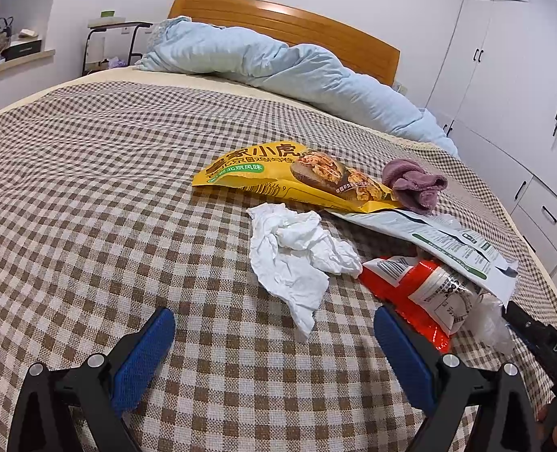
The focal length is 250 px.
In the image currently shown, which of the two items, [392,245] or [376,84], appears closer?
[392,245]

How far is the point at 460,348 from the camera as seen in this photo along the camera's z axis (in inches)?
5.13

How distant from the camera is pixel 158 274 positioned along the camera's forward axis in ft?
0.371

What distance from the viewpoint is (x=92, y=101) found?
32.9 centimetres

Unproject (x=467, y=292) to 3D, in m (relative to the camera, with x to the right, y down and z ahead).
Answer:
(0.111, 0.037, 0.110)

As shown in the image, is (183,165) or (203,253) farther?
(183,165)

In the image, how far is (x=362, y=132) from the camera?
66.7 cm

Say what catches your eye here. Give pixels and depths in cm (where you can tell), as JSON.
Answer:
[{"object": "checked bed cover", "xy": [74, 210], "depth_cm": 12.4}, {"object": "white wrapper", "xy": [438, 239], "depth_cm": 14.8}, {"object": "side table", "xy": [119, 25]}, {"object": "purple cloth", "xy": [414, 184], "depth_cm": 21.1}, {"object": "wooden headboard", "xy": [285, 21]}, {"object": "yellow snack bag", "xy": [289, 174], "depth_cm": 19.1}]

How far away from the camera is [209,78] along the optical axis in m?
0.864

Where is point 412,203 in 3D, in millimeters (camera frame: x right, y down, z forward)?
(126, -23, 210)

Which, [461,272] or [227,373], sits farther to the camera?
[461,272]

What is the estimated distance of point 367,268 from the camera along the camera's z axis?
153 millimetres

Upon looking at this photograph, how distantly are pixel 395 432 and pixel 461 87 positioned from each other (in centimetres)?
219.8

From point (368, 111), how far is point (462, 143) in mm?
1200

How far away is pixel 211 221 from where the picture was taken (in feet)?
0.516

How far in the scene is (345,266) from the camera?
5.77 inches

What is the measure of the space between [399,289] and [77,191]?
23.1 cm

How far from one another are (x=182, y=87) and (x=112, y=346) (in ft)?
2.527
